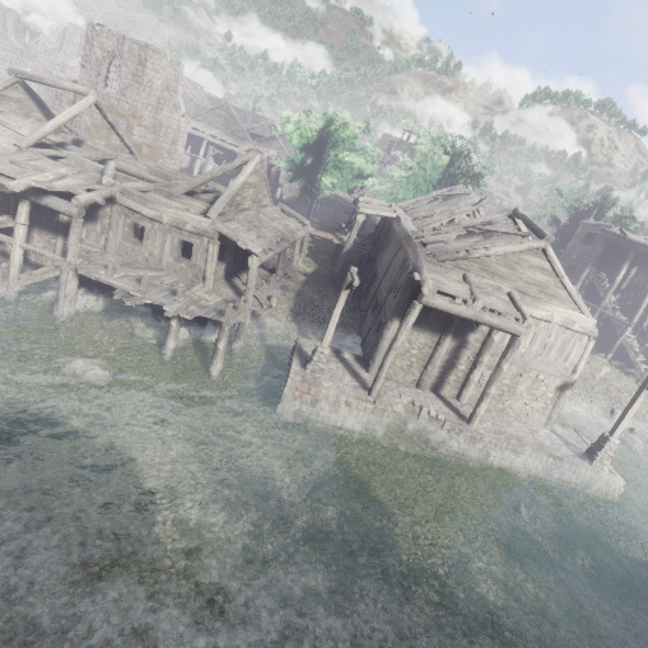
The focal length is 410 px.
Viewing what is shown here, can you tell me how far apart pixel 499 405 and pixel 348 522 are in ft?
35.6

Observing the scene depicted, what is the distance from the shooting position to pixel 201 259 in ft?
62.5

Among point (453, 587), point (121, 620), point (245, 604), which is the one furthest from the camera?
point (453, 587)

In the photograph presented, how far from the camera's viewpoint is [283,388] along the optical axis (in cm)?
1717

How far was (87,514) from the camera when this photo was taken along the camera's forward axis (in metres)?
11.0

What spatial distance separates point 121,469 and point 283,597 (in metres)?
5.80

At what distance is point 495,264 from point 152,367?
592 inches

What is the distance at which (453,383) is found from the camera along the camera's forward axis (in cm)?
1944

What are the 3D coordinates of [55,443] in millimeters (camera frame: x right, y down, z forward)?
(-7714, 3428, 12706)

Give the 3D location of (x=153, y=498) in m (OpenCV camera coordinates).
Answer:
(-4.60, 4.74, 11.85)

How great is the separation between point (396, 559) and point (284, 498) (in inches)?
148

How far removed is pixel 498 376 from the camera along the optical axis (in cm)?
1668

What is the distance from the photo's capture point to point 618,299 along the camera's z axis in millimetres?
30152

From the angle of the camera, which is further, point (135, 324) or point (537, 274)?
point (135, 324)

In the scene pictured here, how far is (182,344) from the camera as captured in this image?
19.1m

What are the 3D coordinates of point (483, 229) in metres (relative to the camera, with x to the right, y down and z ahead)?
(7.50, -4.43, 18.32)

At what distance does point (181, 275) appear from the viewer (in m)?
19.4

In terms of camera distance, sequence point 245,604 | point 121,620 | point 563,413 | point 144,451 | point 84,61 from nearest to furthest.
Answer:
point 121,620, point 245,604, point 144,451, point 563,413, point 84,61

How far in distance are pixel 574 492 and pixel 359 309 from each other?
50.2 feet

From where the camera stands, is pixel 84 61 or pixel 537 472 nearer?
pixel 537 472

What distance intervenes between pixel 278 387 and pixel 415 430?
6.32m

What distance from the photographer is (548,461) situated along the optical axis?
17.5 meters

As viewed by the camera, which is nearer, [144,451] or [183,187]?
[144,451]
